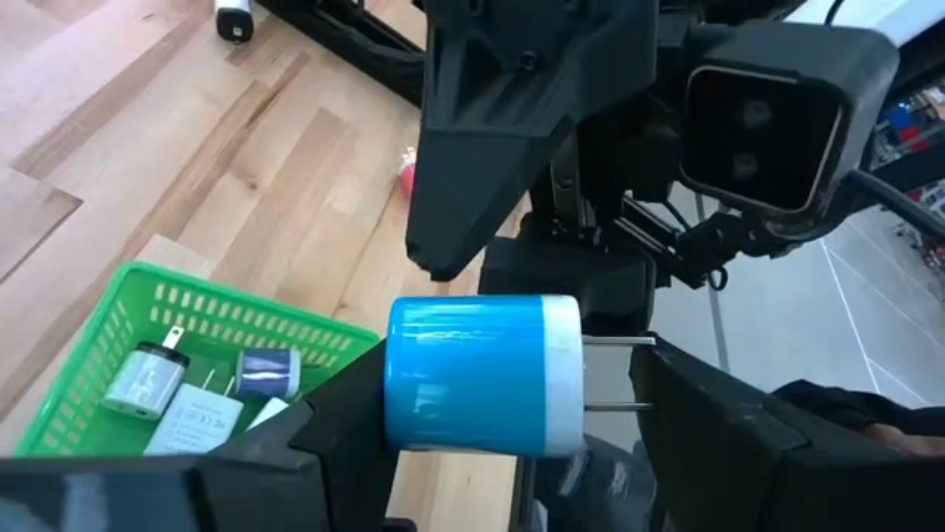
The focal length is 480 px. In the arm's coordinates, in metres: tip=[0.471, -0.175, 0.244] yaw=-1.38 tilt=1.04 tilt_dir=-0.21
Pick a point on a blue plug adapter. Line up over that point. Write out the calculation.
Blue plug adapter: at (480, 371)
Going straight down, the gripper lands at: (262, 492)
Gap right in the picture ≈ -0.023 m, ignoring height (the point only appears right of the landing spot because of the viewpoint)
Gap up in the picture ≈ -0.015 m, ignoring height (the point only appears above the landing spot because of the viewpoint)
Picture right, in the arm's axes = (cos(yaw), sin(yaw)) = (cos(-1.38), sin(-1.38)) = (0.190, -0.982)
Picture up, in the arm's axes = (-sin(yaw), cos(yaw)) = (0.982, 0.190)
Move = gap right × picture right + gap up × picture up = -0.023 × (0.190, -0.982) + (-0.015) × (0.982, 0.190) = (-0.019, 0.020) m
Target = tip + move = (0.471, -0.175) + (-0.019, 0.020) = (0.452, -0.155) m
Distance to move = √((-0.019)² + 0.020²) = 0.028 m
Lined up to begin with (within 0.02 m)? 0.028 ≥ 0.02, so no
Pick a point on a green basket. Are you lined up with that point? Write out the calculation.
Green basket: at (149, 302)
Going straight down, the gripper lands at: (262, 492)
Gap right in the picture ≈ -0.090 m
Gap up in the picture ≈ 0.091 m
Picture right, in the arm's axes = (cos(yaw), sin(yaw)) = (cos(-1.38), sin(-1.38)) = (0.190, -0.982)
Picture up, in the arm's axes = (-sin(yaw), cos(yaw)) = (0.982, 0.190)
Move = gap right × picture right + gap up × picture up = -0.090 × (0.190, -0.982) + 0.091 × (0.982, 0.190) = (0.072, 0.106) m
Target = tip + move = (0.471, -0.175) + (0.072, 0.106) = (0.543, -0.069) m
Distance to move = √(0.072² + 0.106²) = 0.128 m
Lined up (within 0.02 m)? 0.128 ≥ 0.02, so no
